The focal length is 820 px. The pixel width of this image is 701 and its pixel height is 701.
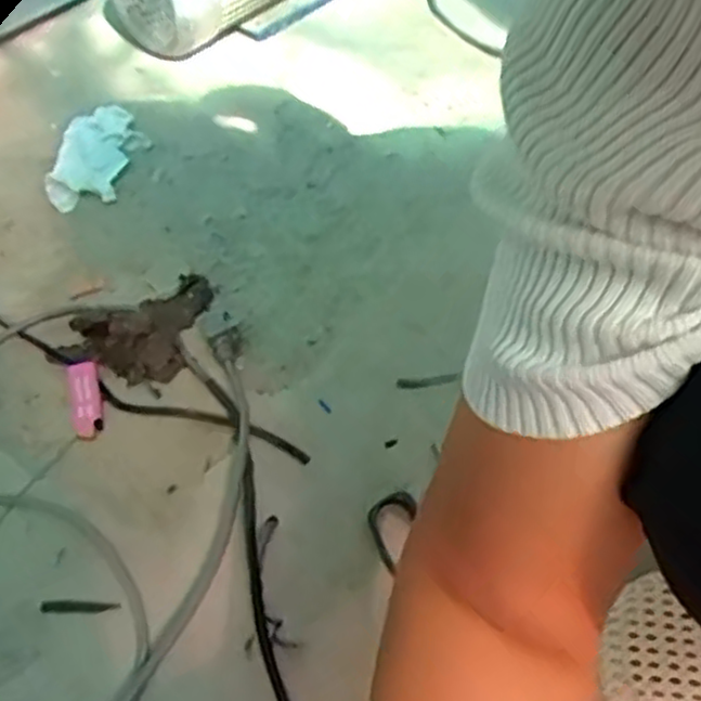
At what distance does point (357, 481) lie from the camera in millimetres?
574

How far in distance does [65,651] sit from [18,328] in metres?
0.273

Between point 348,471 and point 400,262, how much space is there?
20.8 cm

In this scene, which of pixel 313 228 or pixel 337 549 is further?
pixel 313 228

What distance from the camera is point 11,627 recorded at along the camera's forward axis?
0.498 m

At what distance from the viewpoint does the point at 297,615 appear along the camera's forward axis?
0.505m

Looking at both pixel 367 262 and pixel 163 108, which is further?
pixel 163 108

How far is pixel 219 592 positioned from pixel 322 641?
0.231 feet

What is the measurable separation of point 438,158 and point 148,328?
1.168 feet

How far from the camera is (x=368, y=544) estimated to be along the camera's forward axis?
546 millimetres

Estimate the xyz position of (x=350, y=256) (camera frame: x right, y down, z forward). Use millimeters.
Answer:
(0, -83, 720)

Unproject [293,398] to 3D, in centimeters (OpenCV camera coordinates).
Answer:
(-4.3, 3.6, 61.4)

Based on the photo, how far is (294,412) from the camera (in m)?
0.609

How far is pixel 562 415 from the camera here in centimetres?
21.4

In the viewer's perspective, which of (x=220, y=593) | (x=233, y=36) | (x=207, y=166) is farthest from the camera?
(x=233, y=36)

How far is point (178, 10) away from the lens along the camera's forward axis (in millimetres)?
845

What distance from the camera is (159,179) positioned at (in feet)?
2.590

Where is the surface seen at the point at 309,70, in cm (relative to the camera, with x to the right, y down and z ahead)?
(-4.4, -30.1, 87.9)

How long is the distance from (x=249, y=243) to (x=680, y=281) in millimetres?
587

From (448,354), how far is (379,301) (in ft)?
0.243

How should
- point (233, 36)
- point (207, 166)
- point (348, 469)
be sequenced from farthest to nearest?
point (233, 36), point (207, 166), point (348, 469)

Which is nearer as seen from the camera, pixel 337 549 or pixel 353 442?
pixel 337 549

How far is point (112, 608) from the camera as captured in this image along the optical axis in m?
0.507
